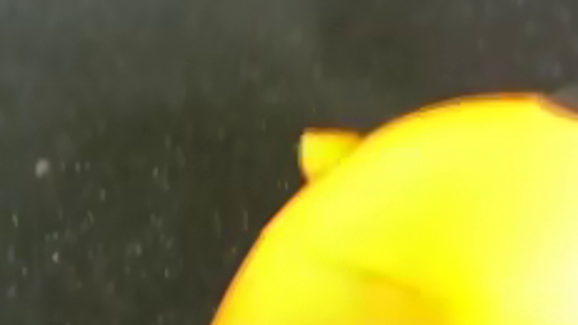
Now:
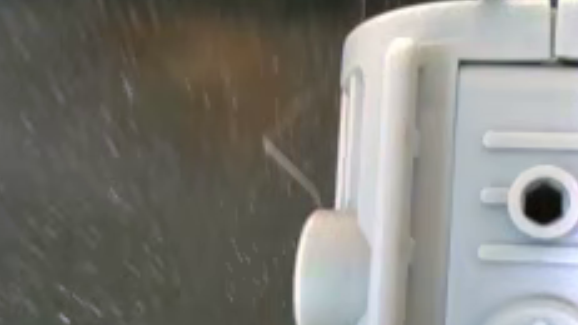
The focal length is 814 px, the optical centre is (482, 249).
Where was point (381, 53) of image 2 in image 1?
moved
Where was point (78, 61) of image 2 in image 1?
out of view
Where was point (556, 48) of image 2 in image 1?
moved
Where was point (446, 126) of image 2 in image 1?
moved
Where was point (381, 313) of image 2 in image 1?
moved
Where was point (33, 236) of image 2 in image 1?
out of view
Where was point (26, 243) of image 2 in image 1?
out of view
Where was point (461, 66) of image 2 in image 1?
out of view
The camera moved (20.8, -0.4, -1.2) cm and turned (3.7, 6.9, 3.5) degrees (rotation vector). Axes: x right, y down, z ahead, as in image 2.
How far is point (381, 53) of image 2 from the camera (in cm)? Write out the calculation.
Match in image 1: it moved, so can't triangulate
Estimated depth ≈ 8.6 cm
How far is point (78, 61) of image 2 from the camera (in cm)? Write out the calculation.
Match in image 1: out of view, so can't triangulate
Estimated depth ≈ 23.3 cm
